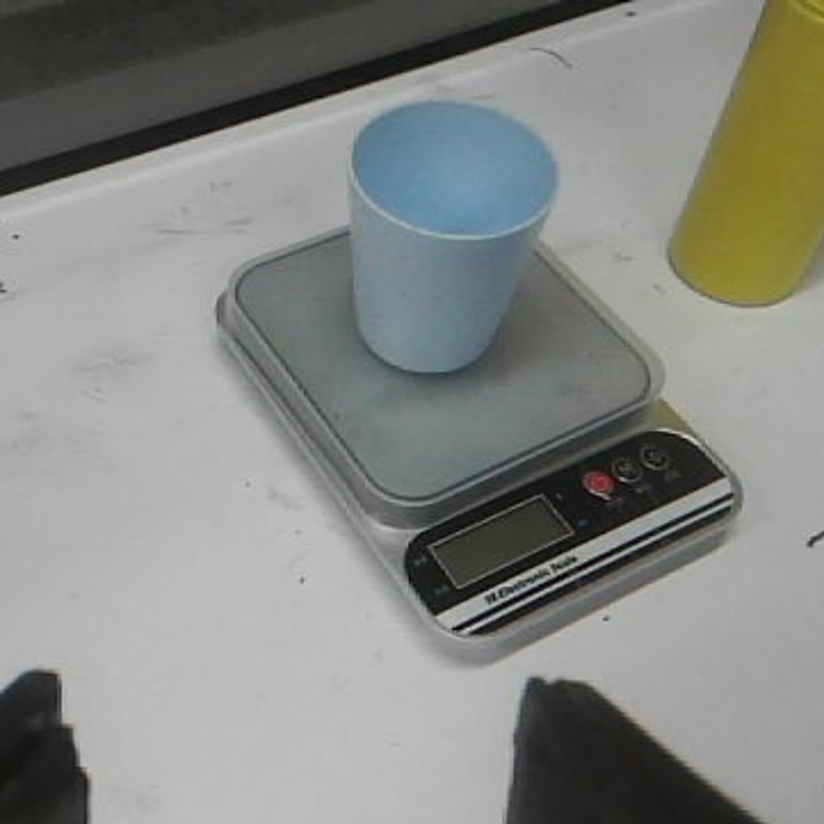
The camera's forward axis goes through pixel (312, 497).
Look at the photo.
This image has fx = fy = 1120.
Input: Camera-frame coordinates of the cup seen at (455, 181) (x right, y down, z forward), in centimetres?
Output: (5.6, -12.2, 43.5)
